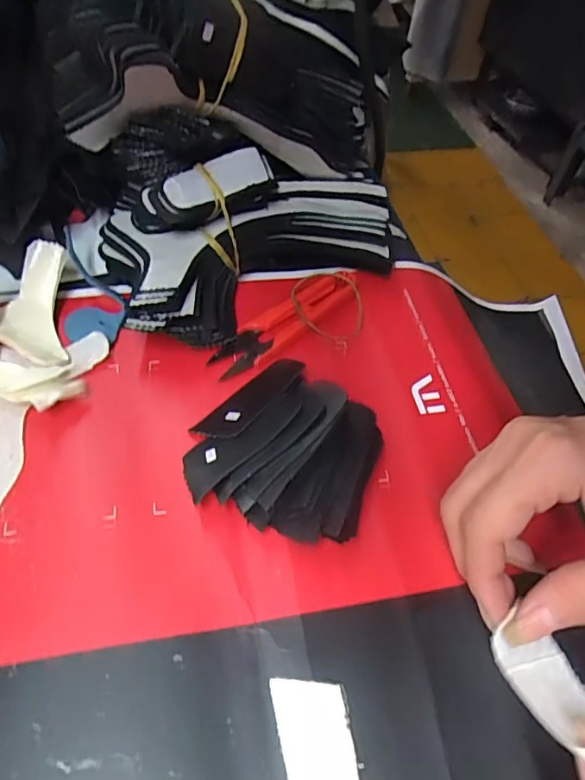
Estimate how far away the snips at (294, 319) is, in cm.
34.3
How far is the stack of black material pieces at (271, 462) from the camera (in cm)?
28.4
